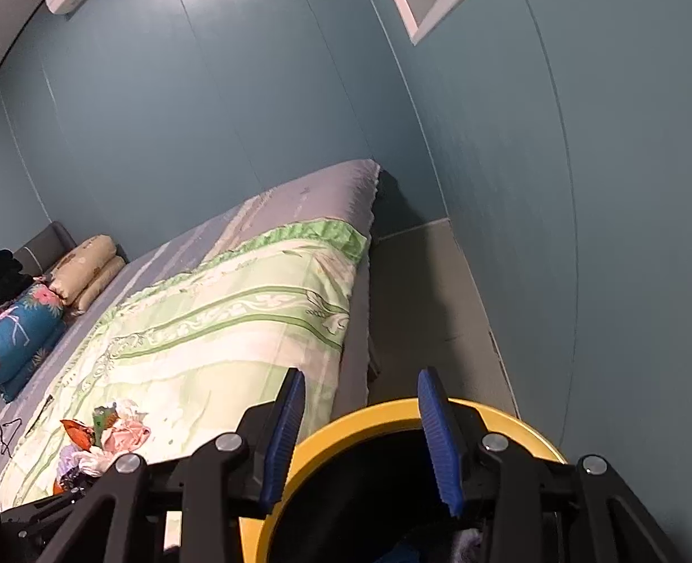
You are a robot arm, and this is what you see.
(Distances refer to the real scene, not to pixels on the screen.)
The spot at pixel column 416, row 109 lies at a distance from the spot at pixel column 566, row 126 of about 1.4 m.
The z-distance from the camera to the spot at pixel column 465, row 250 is 1.3 m.
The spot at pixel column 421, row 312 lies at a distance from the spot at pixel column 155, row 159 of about 1.7 m.
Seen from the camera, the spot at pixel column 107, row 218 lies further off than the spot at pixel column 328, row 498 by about 1.7 m.
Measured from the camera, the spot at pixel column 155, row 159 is 1.7 m away.
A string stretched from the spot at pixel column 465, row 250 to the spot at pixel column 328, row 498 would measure 1.2 m.
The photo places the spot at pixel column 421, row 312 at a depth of 1.2 m.
